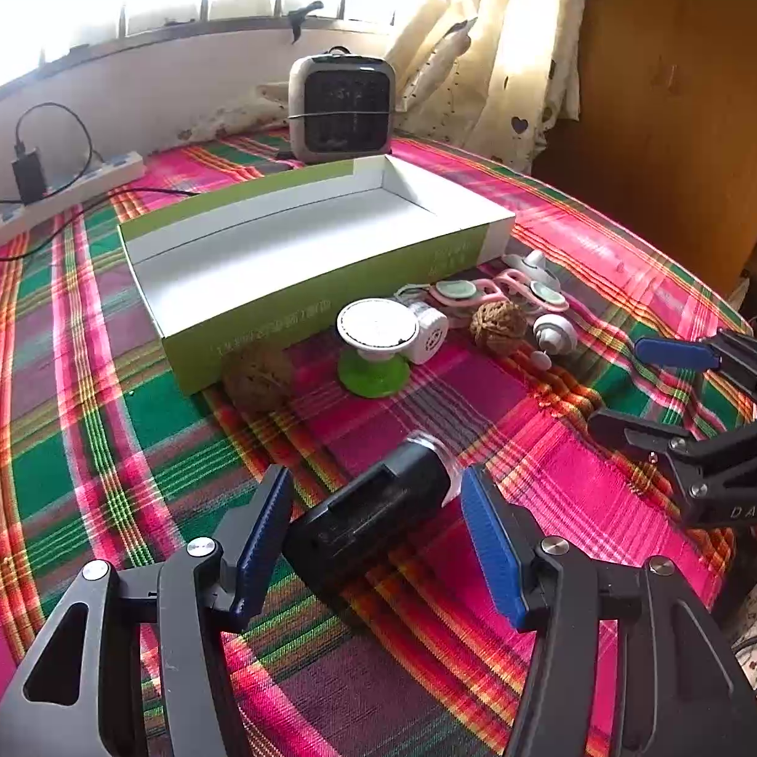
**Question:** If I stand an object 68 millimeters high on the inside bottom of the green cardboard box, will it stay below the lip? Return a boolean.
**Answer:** false

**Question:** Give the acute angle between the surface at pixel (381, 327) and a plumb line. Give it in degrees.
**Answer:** 90°

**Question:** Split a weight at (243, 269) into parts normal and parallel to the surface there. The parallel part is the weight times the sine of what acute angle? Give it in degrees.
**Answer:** 1°

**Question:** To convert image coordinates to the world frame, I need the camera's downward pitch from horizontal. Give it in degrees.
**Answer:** 49°

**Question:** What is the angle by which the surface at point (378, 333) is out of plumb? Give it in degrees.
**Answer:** 90°

